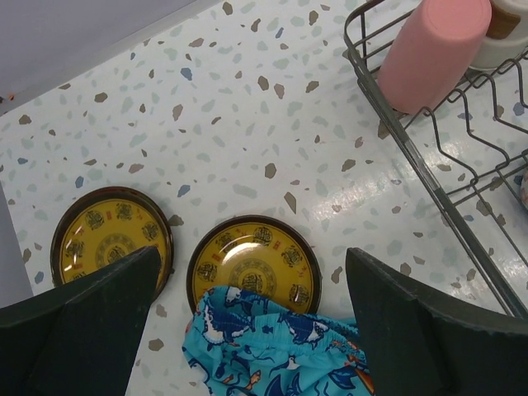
To place the pink cup at the yellow plate at <256, 253>, the robot would have to move it horizontally to the left in the image.
Pushing the pink cup to the yellow plate at <256, 253> moves it, in depth from the camera, farther
Sliding the yellow plate at <256, 253> over to the pink cup would move it in the image in this vertical direction: up.
